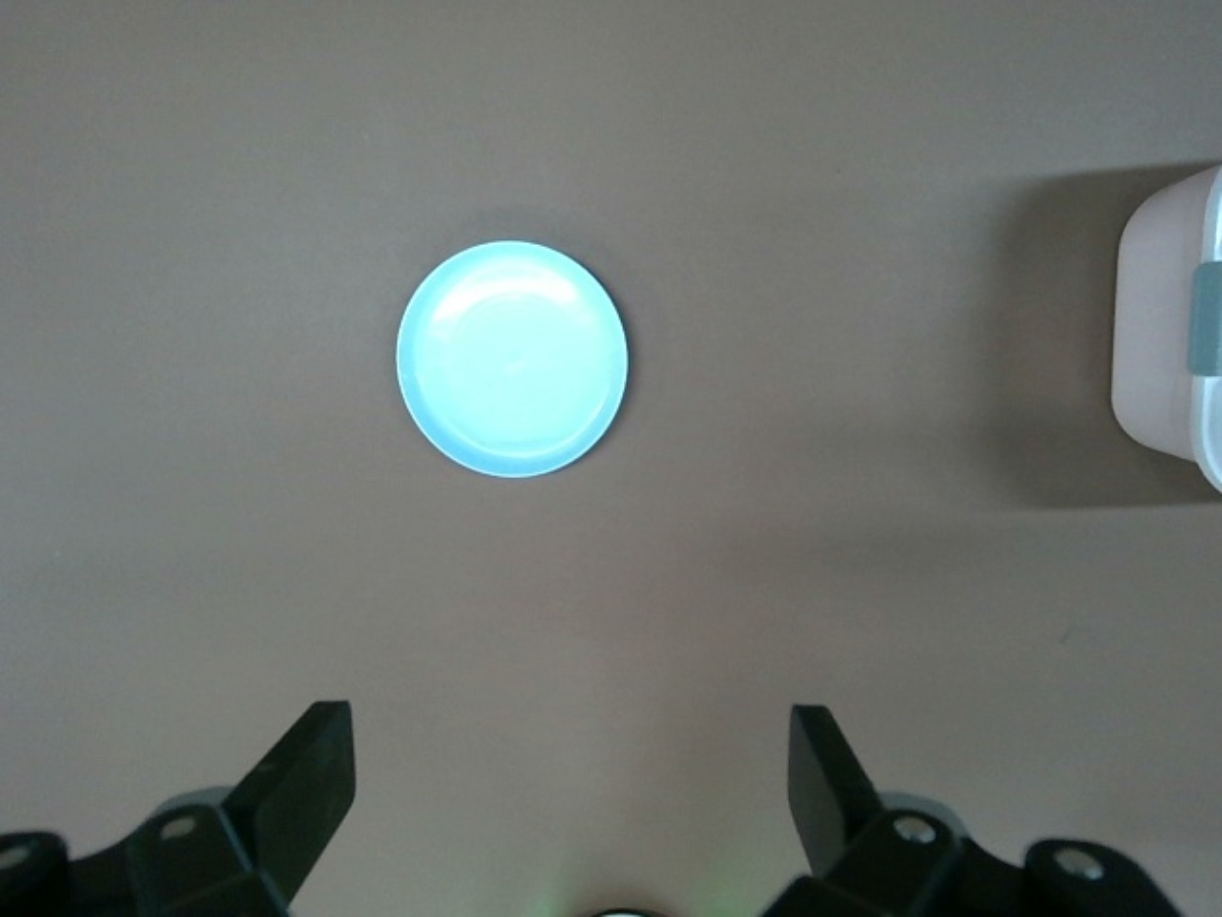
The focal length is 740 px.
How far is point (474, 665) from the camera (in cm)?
65.3
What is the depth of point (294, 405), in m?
0.62
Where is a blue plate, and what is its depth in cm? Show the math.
Position in the image: (510, 358)
Opposite edges: (512, 241), (512, 476)
Apparent size = 476 - 241 = 235 px
Actual size ~ 18.6 cm
Depth = focal length * actual size / apparent size = 740 * 18.6 / 235 = 58.6 cm
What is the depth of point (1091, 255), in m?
0.56
